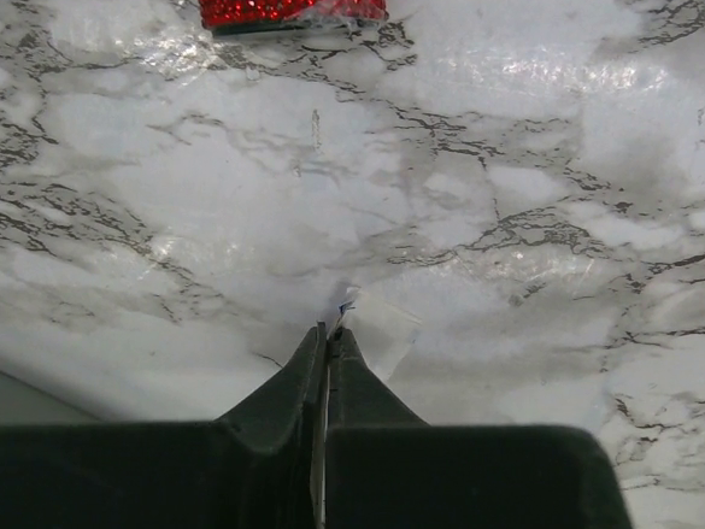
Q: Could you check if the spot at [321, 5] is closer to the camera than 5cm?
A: No.
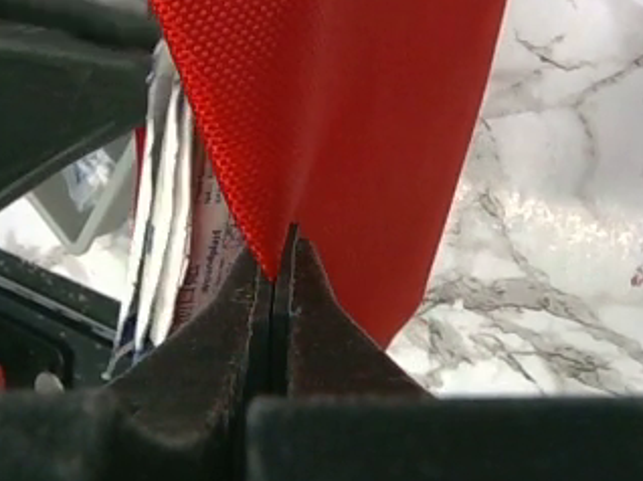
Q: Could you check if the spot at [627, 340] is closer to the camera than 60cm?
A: Yes.
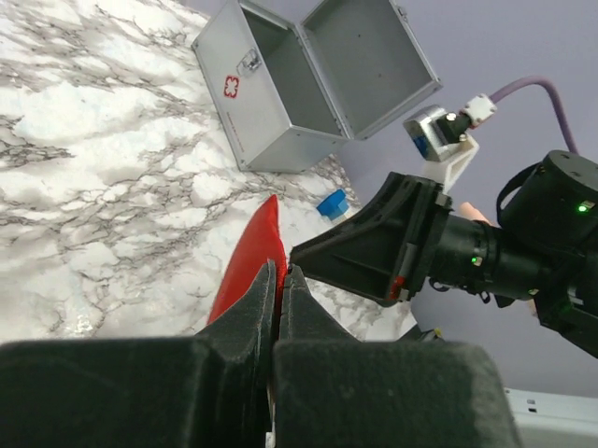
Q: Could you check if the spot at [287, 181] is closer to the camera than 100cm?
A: Yes.
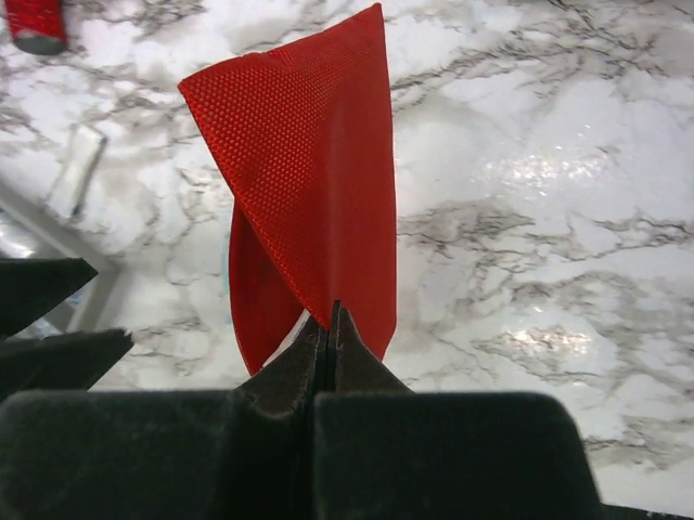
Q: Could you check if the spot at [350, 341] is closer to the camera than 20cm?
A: Yes.
